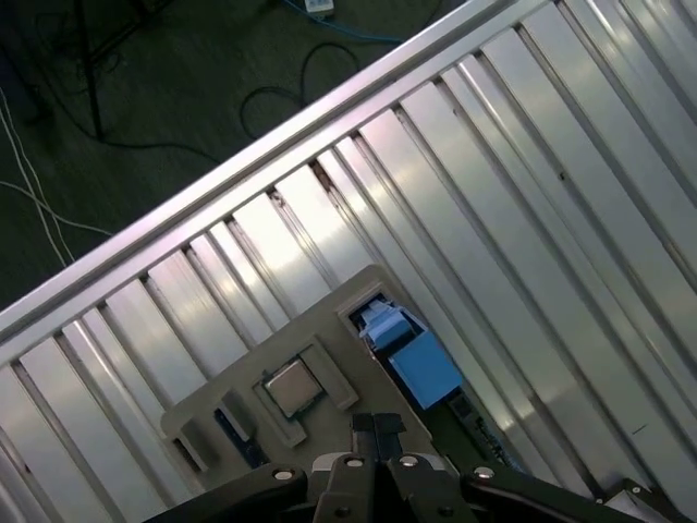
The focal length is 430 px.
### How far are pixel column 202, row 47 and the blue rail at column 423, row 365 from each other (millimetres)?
1266

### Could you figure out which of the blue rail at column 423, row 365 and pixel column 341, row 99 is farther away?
pixel column 341, row 99

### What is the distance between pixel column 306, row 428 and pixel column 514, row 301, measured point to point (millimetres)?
189

